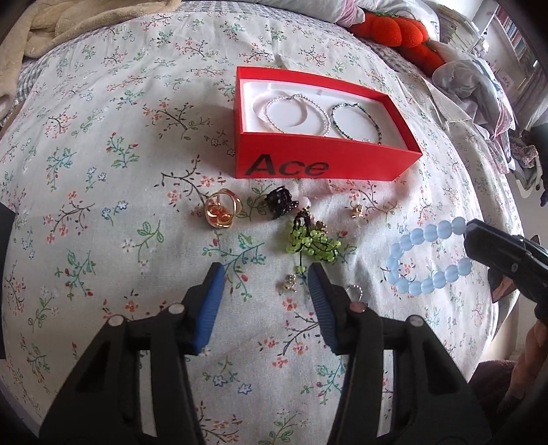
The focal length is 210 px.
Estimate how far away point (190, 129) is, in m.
0.180
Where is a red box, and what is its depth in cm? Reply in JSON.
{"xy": [263, 155], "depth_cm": 14.9}
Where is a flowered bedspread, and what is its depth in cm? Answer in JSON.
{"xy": [116, 147], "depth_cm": 15.6}
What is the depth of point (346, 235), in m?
0.170
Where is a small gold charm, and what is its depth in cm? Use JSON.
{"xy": [356, 209], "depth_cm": 17.9}
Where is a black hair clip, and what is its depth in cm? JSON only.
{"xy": [280, 203], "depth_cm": 15.8}
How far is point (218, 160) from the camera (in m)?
0.176
